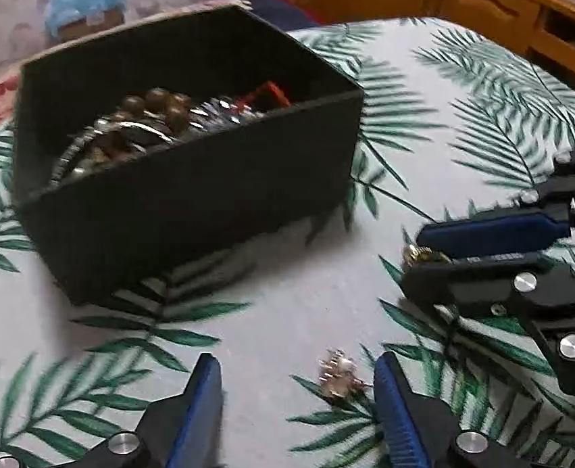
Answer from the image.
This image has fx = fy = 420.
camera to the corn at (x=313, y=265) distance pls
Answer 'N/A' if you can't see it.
N/A

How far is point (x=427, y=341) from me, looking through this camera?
Roughly 14.0 cm.

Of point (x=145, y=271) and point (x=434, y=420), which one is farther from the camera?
Point (x=145, y=271).

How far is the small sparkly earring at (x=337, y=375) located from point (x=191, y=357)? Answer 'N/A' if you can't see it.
Roughly 4.9 cm.

